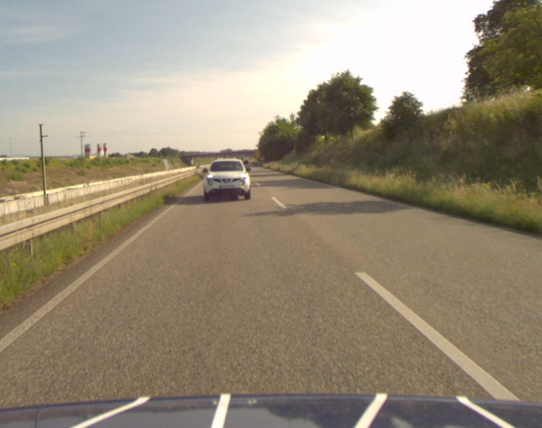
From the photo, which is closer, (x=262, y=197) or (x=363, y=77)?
(x=262, y=197)

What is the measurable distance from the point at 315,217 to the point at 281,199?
5176mm

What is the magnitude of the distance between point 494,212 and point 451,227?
1.03m

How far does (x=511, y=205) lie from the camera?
10.4 meters

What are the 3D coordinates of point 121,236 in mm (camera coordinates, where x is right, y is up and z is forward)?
(-3463, -497, 10353)

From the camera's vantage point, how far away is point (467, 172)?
19.1 m

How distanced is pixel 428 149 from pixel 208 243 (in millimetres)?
18452

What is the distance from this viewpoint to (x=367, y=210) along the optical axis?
13703mm

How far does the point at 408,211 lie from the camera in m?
13.4

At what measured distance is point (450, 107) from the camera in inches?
1123

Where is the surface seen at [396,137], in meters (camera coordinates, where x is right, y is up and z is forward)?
(8.45, 5.36, 32.41)

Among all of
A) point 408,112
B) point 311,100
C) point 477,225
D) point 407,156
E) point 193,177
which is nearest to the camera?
point 477,225

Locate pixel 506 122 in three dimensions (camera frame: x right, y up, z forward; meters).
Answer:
(9.65, 3.87, 20.01)

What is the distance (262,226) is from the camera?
1113 centimetres

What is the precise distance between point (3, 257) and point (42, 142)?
3959 centimetres

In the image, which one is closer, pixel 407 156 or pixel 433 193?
pixel 433 193

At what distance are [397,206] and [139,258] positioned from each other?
9091mm

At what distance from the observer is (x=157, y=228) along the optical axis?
1139 cm

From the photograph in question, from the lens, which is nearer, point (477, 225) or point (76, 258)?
point (76, 258)

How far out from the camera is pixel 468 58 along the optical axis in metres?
43.9

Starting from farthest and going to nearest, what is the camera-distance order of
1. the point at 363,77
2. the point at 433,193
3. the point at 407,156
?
the point at 363,77, the point at 407,156, the point at 433,193

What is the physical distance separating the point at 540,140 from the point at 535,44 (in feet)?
12.5

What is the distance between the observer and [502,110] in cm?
2170
